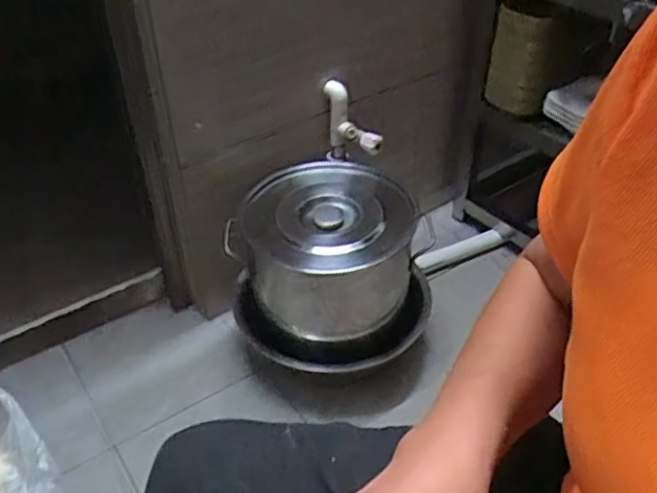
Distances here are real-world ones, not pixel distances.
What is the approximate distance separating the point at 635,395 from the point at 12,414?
0.444m

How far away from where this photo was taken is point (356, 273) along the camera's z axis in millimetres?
1019

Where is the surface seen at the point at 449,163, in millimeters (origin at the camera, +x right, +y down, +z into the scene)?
(311, -213, 1636)

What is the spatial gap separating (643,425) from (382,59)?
1.182 m

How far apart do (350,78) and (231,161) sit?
0.299 metres

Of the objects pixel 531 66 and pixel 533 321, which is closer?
pixel 533 321

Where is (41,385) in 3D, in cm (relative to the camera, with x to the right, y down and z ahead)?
(-56.0, 27.1, 124.4)

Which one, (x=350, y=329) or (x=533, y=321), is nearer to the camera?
(x=533, y=321)

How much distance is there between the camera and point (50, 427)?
1.151m

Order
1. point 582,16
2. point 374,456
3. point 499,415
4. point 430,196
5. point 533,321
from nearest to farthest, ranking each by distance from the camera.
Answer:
point 499,415, point 533,321, point 374,456, point 582,16, point 430,196

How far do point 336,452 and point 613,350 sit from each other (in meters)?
0.297

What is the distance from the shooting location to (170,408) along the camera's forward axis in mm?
1214

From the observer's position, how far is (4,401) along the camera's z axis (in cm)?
50.3

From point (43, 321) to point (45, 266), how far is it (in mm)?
126

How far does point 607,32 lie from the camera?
1.484 metres

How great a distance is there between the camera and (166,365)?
4.371ft

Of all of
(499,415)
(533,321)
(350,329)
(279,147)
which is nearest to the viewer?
(499,415)

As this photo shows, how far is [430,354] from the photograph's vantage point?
1.350 m

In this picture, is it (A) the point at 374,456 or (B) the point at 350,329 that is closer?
(A) the point at 374,456

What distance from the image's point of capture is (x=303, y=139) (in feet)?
4.339

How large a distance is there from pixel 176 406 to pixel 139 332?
0.828 feet

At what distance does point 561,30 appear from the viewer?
139.9cm

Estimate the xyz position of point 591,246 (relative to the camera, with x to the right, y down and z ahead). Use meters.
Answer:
(0.115, 0.000, 0.278)
